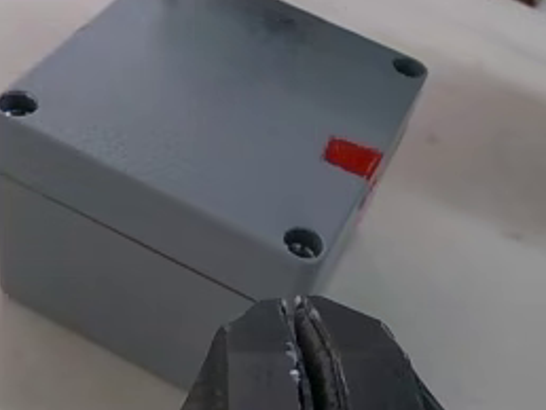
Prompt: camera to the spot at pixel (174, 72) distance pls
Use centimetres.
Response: About 18.2 cm.

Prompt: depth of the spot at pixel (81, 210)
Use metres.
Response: About 0.168 m.

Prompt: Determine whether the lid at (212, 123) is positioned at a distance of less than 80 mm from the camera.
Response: No.

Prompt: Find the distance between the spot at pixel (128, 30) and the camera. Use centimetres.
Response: About 18.8 cm.

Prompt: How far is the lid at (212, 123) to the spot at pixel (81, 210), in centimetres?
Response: About 3.2 cm.

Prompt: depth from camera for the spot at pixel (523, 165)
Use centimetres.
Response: About 27.7 cm.

